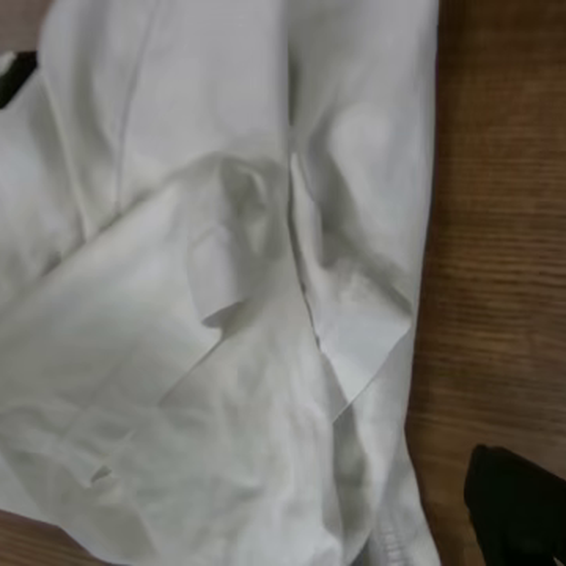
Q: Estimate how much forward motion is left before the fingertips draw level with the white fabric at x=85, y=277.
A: roughly 10.1 centimeters
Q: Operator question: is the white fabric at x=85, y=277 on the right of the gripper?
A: no
